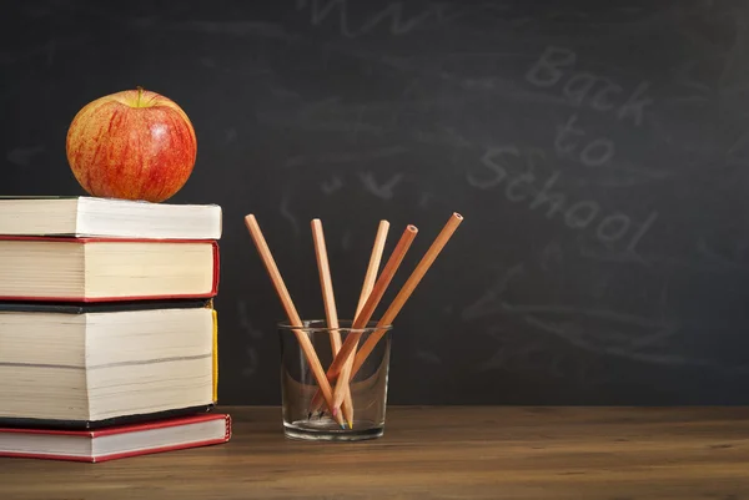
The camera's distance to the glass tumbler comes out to 40 in.
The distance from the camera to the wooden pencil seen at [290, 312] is 40 in.
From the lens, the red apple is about 39 in away.
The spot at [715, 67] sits 46 in from the camera.
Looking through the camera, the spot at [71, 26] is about 45 in away.
